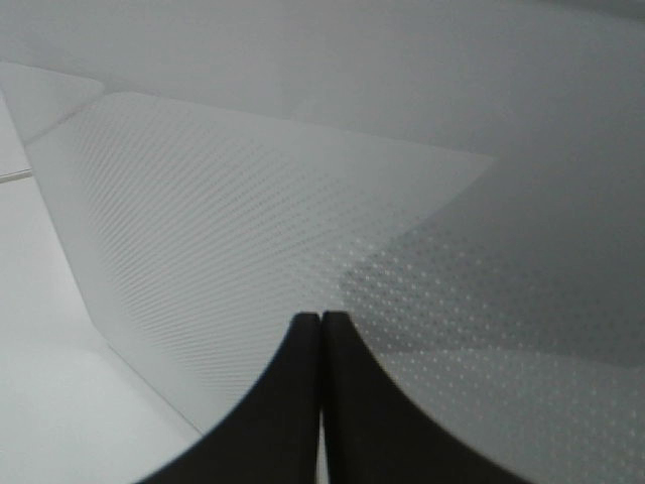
the spot at (417, 466) camera range (mm) ... 62
farther-by the spot at (300, 351) vs the spot at (280, 432) (mm) ... 25
line length the spot at (295, 421) to the spot at (236, 441) (mm) ... 9
range the spot at (417, 466) to the spot at (298, 334) (mm) ... 45
front-most of the spot at (298, 334), the spot at (431, 465) ... spot at (431, 465)
